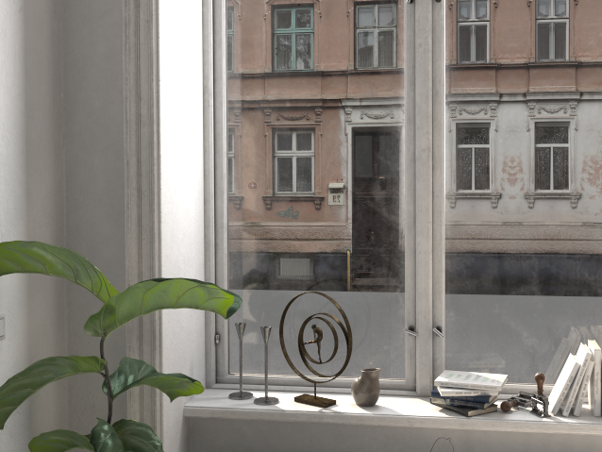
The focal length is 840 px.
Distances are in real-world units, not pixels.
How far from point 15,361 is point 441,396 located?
4.85 feet

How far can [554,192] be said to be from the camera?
317 cm

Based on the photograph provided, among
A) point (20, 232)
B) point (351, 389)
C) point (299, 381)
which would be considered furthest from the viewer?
point (299, 381)

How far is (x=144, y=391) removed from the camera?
301 cm

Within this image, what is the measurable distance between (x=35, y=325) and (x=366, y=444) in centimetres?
126

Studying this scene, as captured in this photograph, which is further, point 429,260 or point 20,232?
point 429,260

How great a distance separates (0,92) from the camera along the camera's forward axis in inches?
104

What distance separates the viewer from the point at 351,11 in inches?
129

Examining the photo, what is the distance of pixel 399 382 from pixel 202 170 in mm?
1157

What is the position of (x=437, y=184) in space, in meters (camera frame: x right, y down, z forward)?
(0.53, -0.16, 3.24)

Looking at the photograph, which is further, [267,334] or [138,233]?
[267,334]

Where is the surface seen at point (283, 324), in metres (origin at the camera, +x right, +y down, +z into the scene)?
(-0.07, 0.39, 3.32)

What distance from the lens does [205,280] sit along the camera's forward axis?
11.3ft

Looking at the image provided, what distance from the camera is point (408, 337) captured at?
3.30 metres

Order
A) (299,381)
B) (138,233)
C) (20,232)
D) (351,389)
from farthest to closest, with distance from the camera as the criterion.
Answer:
1. (299,381)
2. (351,389)
3. (138,233)
4. (20,232)

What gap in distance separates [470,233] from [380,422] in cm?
80

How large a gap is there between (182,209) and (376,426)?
1.08 meters

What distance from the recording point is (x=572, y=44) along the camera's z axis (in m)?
3.12

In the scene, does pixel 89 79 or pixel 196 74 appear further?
pixel 196 74

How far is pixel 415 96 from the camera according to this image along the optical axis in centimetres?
321

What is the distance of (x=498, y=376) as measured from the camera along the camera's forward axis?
3.13 meters

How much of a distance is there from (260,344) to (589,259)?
1345 millimetres

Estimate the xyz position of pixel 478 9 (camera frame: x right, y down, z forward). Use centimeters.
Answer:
(69, -84, 318)
